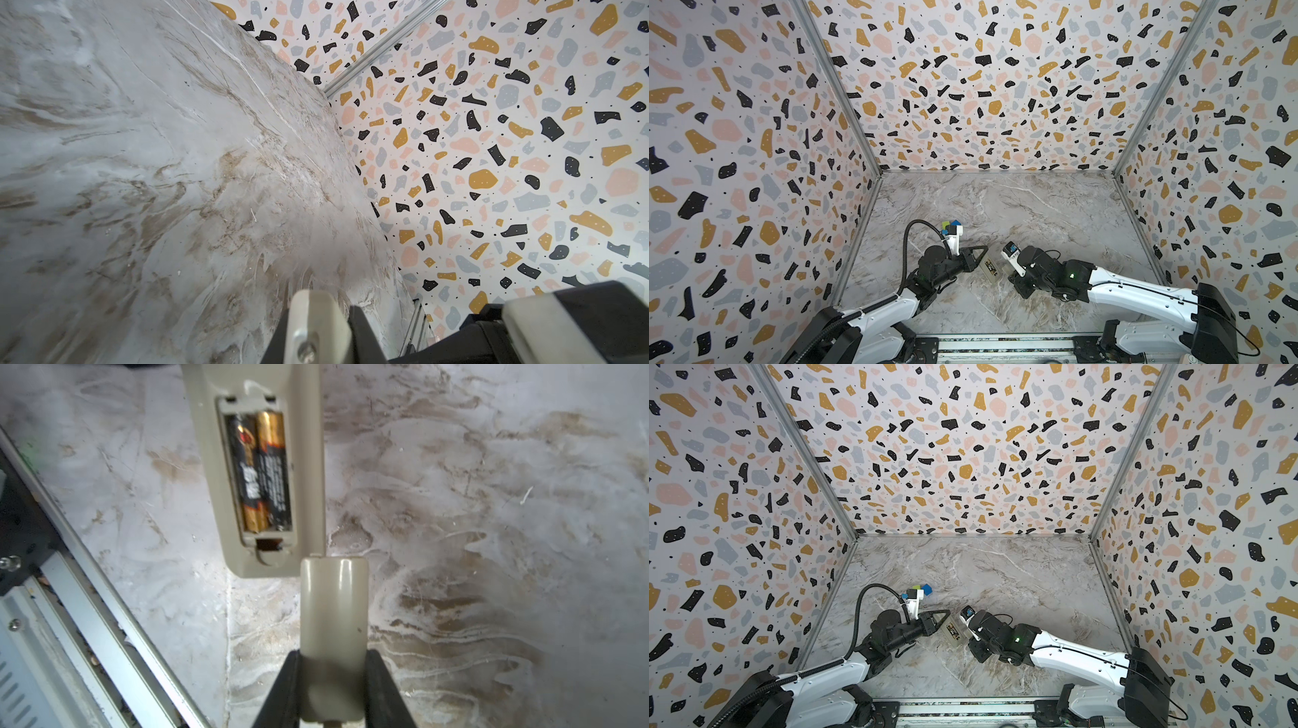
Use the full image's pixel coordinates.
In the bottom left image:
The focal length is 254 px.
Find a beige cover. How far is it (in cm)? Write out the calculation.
Position in the image: (334, 604)
Edge pixels: (300, 645), (366, 647)
Size in pixels = √((366 - 300)² + (647 - 645)²) = 66 px
Real size ≈ 2.3 cm
Distance from the camera = focal length · real size / size in pixels = 254 · 2.3 / 66 = 8.9 cm
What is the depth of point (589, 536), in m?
0.205
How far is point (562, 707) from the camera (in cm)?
18.5
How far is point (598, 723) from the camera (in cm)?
18.2
